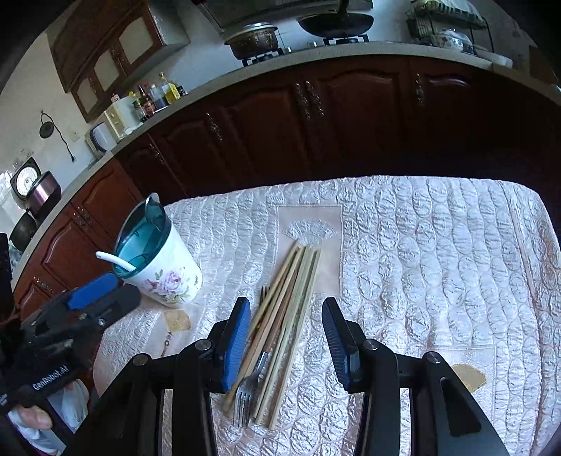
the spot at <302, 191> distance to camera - 32 centimetres
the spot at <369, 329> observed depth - 21 centimetres
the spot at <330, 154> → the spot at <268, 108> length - 32 centimetres
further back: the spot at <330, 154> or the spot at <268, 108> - the spot at <330, 154>
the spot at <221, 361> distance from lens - 7 centimetres
